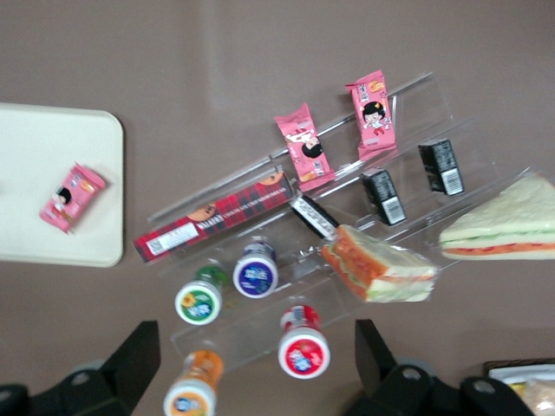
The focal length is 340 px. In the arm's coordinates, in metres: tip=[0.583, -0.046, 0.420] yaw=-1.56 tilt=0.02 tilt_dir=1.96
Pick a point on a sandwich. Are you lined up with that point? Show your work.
Sandwich: pixel (382, 272)
Where the gripper would land: (281, 206)
Offset right in the image ≈ 0.105 m
Offset up in the image ≈ -0.035 m
Image right, in the arm's axes = (cos(yaw), sin(yaw)) = (cos(-1.56), sin(-1.56)) = (0.011, -1.000)
Image up, in the arm's axes = (-sin(yaw), cos(yaw)) = (1.000, 0.011)
Move = offset right · image right + offset up · image up = 0.105 · (0.011, -1.000) + (-0.035) · (1.000, 0.011) = (-0.034, -0.105) m
Target = tip + move = (0.583, -0.046) + (-0.034, -0.105) = (0.549, -0.151) m
Length of the move = √((-0.034)² + (-0.105)²) = 0.110 m
Lined up (within 0.02 m)? 0.110 ≥ 0.02, so no
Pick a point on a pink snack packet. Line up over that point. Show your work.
Pink snack packet: pixel (315, 172)
Where the gripper would land: (281, 206)
Offset right in the image ≈ 0.053 m
Offset up in the image ≈ 0.057 m
Image right, in the arm's axes = (cos(yaw), sin(yaw)) = (cos(-1.56), sin(-1.56)) = (0.011, -1.000)
Image up, in the arm's axes = (-sin(yaw), cos(yaw)) = (1.000, 0.011)
Move = offset right · image right + offset up · image up = 0.053 · (0.011, -1.000) + 0.057 · (1.000, 0.011) = (0.058, -0.052) m
Target = tip + move = (0.583, -0.046) + (0.058, -0.052) = (0.641, -0.098) m
Length of the move = √(0.058² + (-0.052)²) = 0.078 m
Lined up before moving (within 0.02 m)? 0.078 ≥ 0.02, so no
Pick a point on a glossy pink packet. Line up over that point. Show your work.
Glossy pink packet: pixel (368, 91)
Where the gripper would land: (281, 206)
Offset right in the image ≈ 0.132 m
Offset up in the image ≈ 0.176 m
Image right, in the arm's axes = (cos(yaw), sin(yaw)) = (cos(-1.56), sin(-1.56)) = (0.011, -1.000)
Image up, in the arm's axes = (-sin(yaw), cos(yaw)) = (1.000, 0.011)
Move = offset right · image right + offset up · image up = 0.132 · (0.011, -1.000) + 0.176 · (1.000, 0.011) = (0.177, -0.130) m
Target = tip + move = (0.583, -0.046) + (0.177, -0.130) = (0.760, -0.176) m
Length of the move = √(0.177² + (-0.130)²) = 0.220 m
Lined up before moving (within 0.02 m)? 0.220 ≥ 0.02, so no
